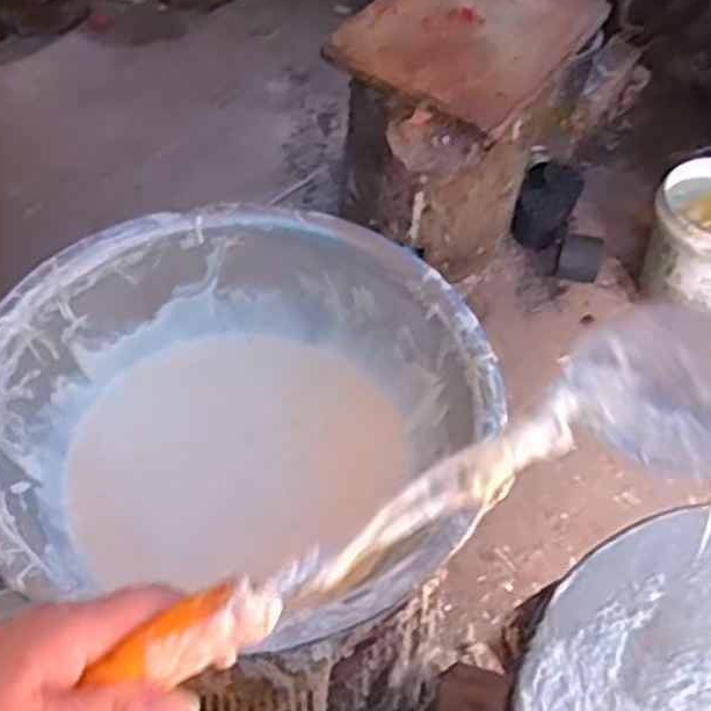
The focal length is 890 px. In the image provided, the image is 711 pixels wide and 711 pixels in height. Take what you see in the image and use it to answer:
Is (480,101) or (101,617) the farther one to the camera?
(480,101)

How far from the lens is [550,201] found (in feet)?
6.661

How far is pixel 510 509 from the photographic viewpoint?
156.8 cm

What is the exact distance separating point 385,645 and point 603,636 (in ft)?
1.468

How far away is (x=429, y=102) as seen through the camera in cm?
153.5

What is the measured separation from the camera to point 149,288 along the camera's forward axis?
3.255 feet

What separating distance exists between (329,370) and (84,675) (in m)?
0.640

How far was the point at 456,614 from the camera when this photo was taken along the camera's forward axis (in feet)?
4.618

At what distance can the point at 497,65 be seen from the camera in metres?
1.605

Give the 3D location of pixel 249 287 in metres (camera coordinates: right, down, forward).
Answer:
(-0.122, -0.079, 1.031)

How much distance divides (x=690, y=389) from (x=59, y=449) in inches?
28.72

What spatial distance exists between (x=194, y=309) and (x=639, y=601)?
64.1 cm

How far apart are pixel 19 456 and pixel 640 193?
5.462 ft

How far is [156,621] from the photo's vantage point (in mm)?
339

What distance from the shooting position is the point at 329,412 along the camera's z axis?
96.0 cm

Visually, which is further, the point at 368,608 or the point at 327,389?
the point at 327,389

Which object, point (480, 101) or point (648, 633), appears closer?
point (648, 633)

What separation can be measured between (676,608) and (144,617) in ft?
1.149

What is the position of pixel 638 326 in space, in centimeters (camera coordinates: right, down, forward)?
(11.3, -1.2, 35.2)

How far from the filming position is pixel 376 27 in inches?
64.01

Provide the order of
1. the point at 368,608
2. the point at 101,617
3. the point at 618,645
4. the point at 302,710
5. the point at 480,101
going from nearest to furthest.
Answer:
the point at 101,617, the point at 618,645, the point at 368,608, the point at 302,710, the point at 480,101

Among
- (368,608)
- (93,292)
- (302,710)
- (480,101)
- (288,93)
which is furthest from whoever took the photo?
(288,93)

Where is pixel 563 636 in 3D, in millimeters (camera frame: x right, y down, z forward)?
(127, 171, 534)
